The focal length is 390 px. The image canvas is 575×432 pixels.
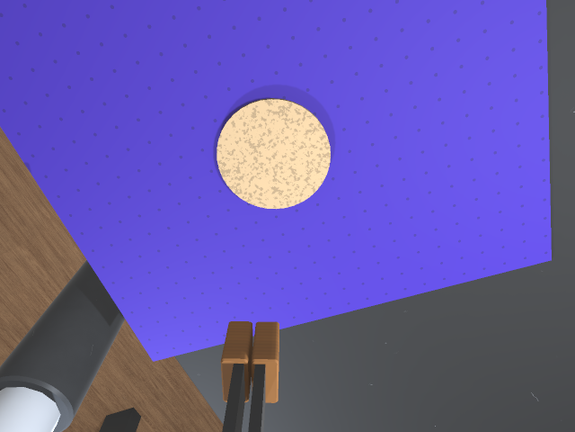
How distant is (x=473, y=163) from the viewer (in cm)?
30.5

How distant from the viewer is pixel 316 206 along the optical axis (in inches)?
12.59

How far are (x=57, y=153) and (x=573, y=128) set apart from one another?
1.273 feet

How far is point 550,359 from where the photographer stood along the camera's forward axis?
1.317ft

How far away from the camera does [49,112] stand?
28.4 centimetres

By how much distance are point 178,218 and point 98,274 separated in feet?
0.308

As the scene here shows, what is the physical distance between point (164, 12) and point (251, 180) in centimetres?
12.6

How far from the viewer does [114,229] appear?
1.072 feet

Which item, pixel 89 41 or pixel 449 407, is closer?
pixel 89 41

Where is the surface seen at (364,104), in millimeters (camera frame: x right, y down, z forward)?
(55, -80, 284)

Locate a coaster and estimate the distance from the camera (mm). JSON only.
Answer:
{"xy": [273, 153], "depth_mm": 295}

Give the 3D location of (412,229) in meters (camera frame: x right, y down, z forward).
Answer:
(0.105, 0.012, 0.330)

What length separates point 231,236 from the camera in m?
0.331

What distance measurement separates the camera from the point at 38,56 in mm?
267

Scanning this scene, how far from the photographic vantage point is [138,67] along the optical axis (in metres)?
0.271

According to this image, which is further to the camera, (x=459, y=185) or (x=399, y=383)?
(x=399, y=383)

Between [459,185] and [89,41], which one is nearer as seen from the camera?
[89,41]

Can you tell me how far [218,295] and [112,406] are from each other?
1.705 metres
